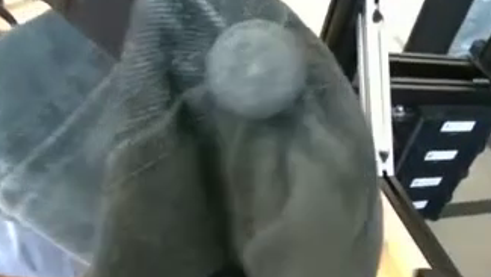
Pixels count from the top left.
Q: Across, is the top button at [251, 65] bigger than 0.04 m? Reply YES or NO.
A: NO
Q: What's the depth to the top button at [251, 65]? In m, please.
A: 0.089
